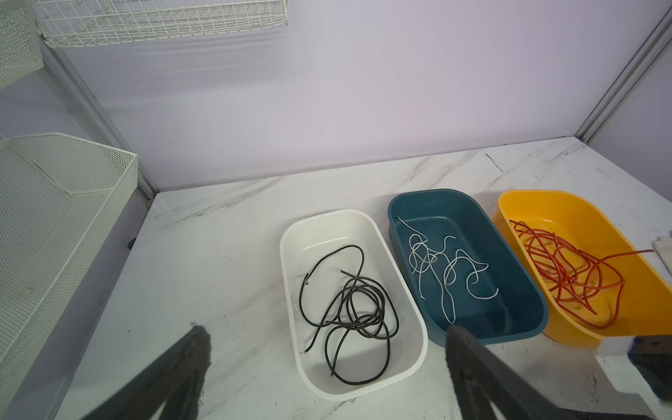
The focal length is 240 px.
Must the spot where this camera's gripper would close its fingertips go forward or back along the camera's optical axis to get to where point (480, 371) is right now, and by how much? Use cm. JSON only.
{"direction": "back", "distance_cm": 2.0}

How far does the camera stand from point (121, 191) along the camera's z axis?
1.065 feet

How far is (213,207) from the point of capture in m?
0.53

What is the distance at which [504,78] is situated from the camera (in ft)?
1.78

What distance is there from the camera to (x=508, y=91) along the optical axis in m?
0.56

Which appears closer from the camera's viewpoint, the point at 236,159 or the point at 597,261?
the point at 597,261

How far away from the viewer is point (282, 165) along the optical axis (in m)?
0.62

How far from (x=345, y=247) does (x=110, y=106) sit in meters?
0.53

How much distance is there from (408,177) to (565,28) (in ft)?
1.36

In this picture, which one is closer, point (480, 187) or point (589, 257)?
point (589, 257)

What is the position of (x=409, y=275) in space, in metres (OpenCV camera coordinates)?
(0.113, 0.092, 0.335)

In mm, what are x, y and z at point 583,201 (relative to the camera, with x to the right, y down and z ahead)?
(446, -8, 414)

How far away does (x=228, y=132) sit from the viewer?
535 millimetres

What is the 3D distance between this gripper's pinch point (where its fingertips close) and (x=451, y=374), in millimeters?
49

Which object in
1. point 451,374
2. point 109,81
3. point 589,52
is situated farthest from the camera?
point 589,52

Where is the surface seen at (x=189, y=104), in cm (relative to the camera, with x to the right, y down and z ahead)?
(-28.7, -19.5, 48.3)

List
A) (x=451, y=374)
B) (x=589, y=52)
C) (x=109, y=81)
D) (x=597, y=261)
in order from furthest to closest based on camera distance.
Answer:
(x=589, y=52) → (x=109, y=81) → (x=597, y=261) → (x=451, y=374)

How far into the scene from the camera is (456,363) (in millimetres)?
88

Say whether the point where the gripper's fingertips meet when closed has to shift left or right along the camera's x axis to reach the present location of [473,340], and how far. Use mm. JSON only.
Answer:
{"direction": "right", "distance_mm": 51}

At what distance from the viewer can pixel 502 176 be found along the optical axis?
0.56 meters

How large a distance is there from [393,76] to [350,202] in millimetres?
266

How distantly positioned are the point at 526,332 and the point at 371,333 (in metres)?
0.19

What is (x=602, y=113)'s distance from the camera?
0.63 metres

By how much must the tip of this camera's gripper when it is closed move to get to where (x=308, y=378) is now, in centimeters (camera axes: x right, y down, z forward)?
(-2.3, 13.0, 17.2)

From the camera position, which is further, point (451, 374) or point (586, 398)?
point (586, 398)

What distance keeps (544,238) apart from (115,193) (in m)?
0.69

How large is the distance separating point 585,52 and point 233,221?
0.85 m
